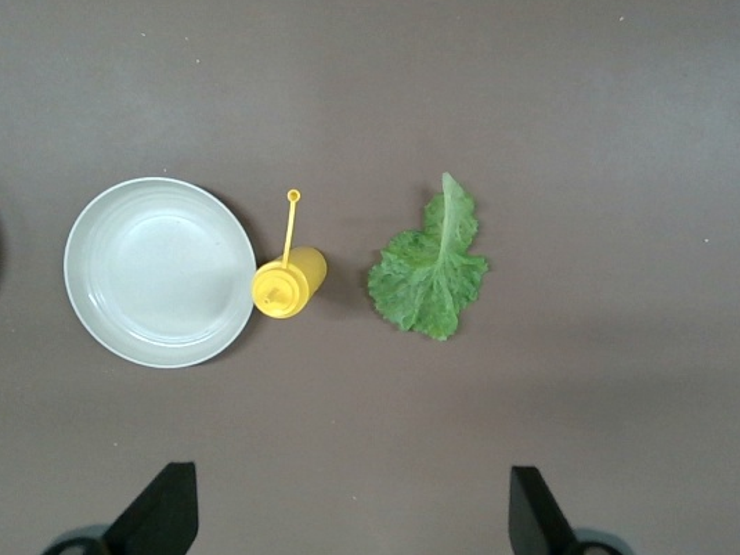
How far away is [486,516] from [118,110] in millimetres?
601

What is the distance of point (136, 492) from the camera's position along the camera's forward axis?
62.2 centimetres

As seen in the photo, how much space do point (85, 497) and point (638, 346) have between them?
65.3 centimetres

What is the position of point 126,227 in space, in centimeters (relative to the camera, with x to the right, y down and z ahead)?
(-25.4, -5.2, 56.9)

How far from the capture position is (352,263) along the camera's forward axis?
0.576 metres

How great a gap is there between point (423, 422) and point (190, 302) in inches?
11.35

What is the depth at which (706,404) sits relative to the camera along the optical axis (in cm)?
58.8

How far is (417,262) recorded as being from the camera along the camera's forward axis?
0.554 metres

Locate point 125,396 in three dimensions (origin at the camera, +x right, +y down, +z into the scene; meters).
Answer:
(-0.272, 0.133, 0.605)

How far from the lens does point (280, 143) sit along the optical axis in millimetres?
558

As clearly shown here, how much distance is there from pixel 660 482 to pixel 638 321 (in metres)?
0.197

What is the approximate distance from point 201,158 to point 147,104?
2.96 inches

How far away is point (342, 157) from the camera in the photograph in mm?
558

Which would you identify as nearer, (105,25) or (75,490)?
(105,25)

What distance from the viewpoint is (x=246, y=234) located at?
1.882 ft

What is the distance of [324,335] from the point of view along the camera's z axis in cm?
58.8

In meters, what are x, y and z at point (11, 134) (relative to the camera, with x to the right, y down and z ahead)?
(-0.368, -0.147, 0.565)

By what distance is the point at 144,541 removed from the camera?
0.394 feet

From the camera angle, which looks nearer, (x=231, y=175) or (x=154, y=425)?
(x=231, y=175)

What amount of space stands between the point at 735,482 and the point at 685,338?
19.0cm
